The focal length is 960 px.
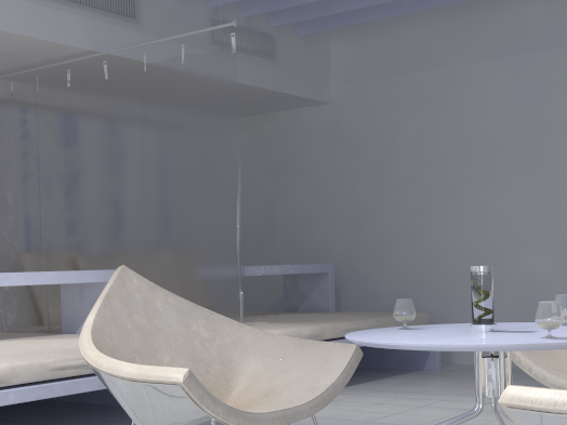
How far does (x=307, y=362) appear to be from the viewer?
323cm

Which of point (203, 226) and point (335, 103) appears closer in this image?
point (203, 226)

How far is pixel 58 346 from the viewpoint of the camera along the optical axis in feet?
14.0

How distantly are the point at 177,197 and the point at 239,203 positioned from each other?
404 mm

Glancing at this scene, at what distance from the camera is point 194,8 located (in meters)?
6.25

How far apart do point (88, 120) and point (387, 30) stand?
2765mm

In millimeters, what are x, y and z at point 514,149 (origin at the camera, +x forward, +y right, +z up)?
(6712, 1586, 428)

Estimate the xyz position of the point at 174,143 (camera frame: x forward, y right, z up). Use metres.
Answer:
(5.06, -0.57, 0.36)

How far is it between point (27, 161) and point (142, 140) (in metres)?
0.96

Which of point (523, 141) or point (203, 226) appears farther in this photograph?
point (523, 141)

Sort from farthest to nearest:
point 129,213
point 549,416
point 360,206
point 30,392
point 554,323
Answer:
point 360,206 > point 129,213 > point 30,392 > point 554,323 > point 549,416

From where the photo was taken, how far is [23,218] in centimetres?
577

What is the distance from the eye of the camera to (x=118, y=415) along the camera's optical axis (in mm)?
4830

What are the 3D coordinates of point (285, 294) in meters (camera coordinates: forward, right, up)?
(7.20, 0.01, -0.62)

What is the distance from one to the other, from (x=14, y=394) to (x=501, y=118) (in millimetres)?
4288

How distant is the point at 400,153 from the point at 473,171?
0.60 metres

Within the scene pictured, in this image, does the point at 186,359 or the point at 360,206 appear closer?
the point at 186,359

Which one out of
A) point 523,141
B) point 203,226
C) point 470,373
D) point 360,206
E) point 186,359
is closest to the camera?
point 186,359

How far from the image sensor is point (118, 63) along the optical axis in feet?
19.1

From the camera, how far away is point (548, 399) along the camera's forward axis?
1899mm

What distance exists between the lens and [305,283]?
710 cm

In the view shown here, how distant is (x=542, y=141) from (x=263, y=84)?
195 cm

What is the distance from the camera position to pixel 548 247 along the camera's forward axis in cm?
655
